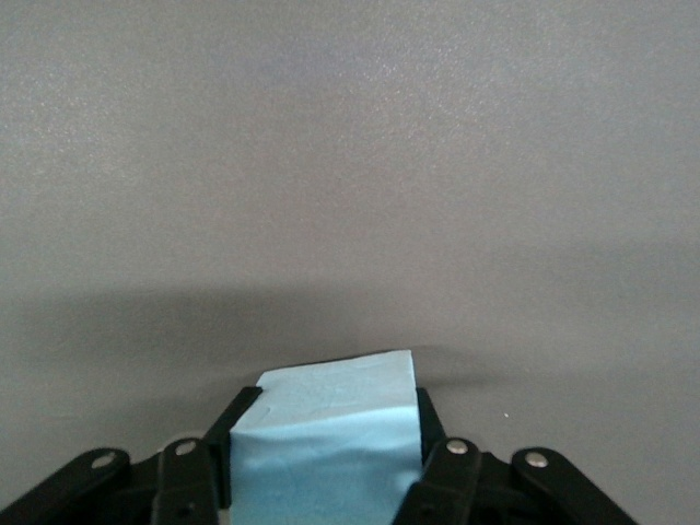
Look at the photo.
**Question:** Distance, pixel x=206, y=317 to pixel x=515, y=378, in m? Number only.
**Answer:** 0.141

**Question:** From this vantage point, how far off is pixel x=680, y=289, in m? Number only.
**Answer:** 0.189

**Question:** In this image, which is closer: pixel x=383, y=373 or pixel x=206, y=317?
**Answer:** pixel x=383, y=373

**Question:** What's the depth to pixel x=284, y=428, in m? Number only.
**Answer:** 0.122

